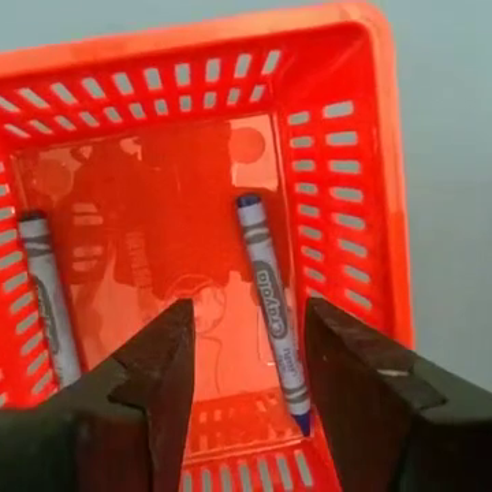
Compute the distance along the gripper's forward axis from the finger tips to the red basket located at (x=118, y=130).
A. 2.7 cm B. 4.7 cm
B
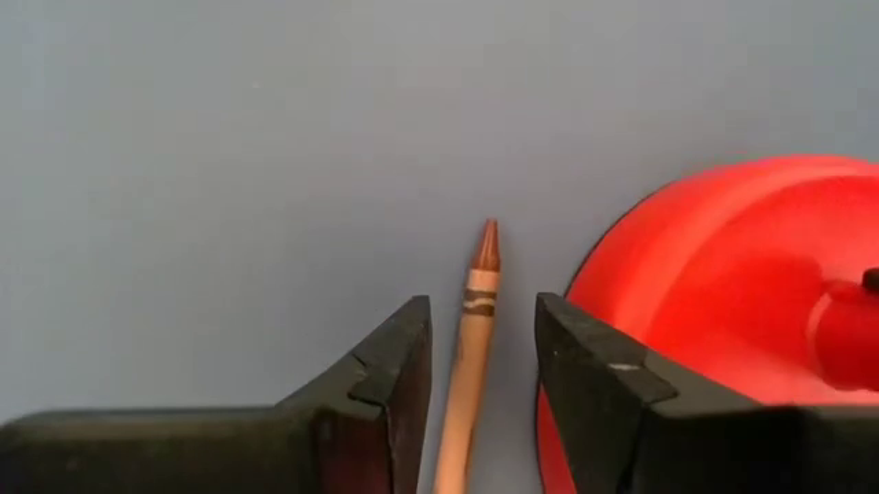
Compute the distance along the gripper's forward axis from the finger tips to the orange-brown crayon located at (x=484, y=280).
1.1 cm.
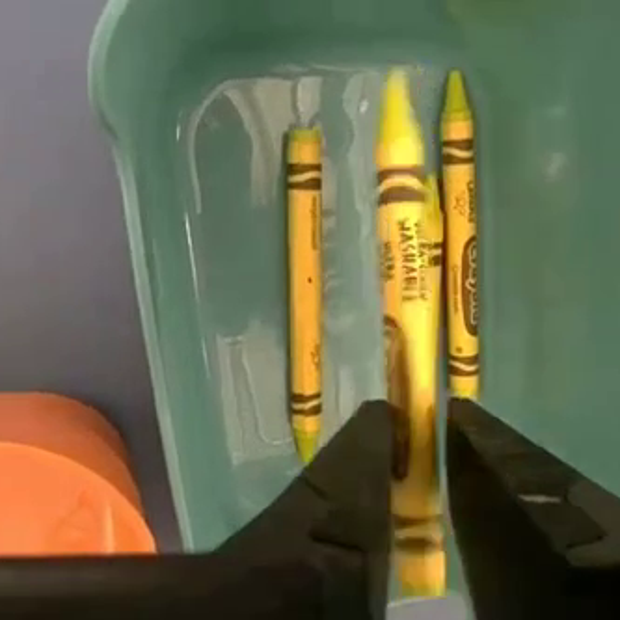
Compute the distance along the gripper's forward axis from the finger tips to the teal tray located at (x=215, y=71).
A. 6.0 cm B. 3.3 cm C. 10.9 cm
A
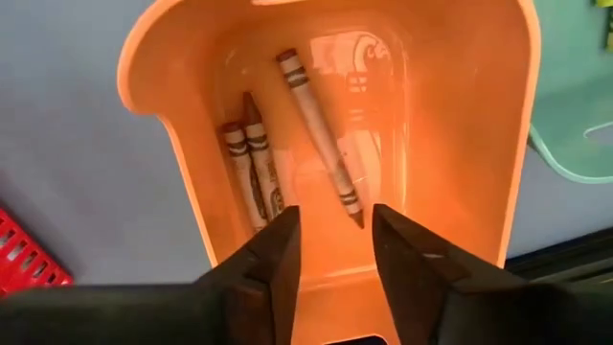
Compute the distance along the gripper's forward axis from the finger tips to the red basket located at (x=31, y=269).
2.1 cm.
